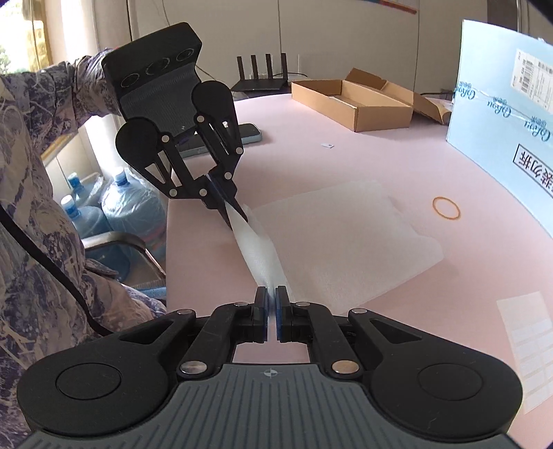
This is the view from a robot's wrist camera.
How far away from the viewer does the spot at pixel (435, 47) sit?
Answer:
58.0 inches.
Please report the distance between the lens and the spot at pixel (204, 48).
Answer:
49.5 inches.
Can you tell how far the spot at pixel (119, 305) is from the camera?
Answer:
11.7 inches.
